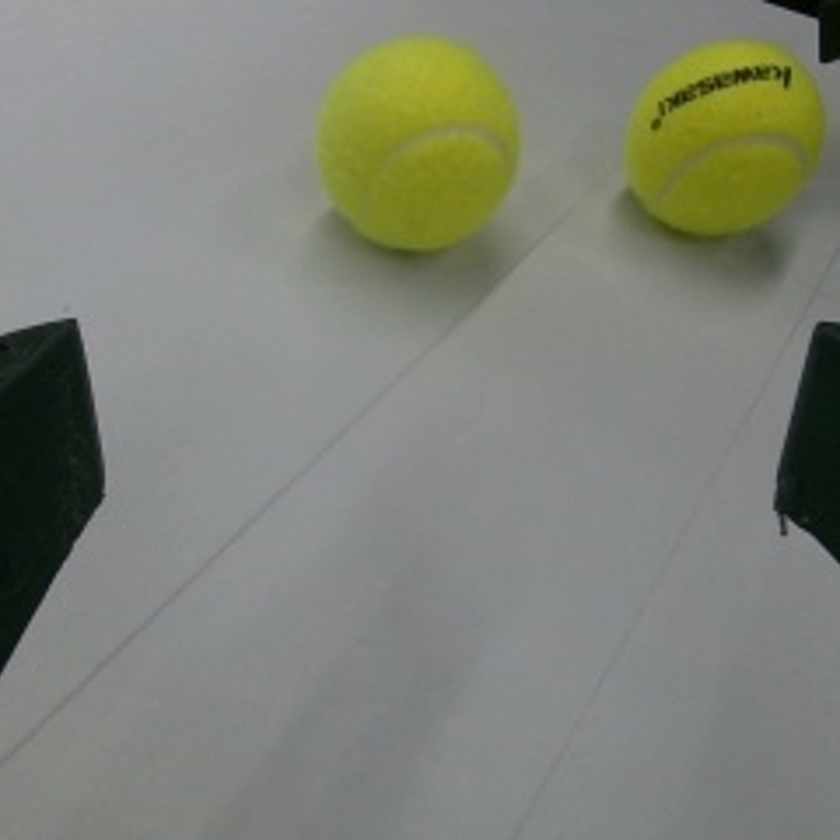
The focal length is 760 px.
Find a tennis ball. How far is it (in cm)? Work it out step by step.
Position in the image: (421, 127)
Edges: (320, 145), (519, 145)
Span in pixels = 519 - 320 = 199 px
True span: about 6.2 cm
Depth = focal length * true span / span in pixels = 760 * 6.2 / 199 = 23.7 cm
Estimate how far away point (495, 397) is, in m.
0.230
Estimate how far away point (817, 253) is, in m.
0.297
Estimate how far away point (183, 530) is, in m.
0.189
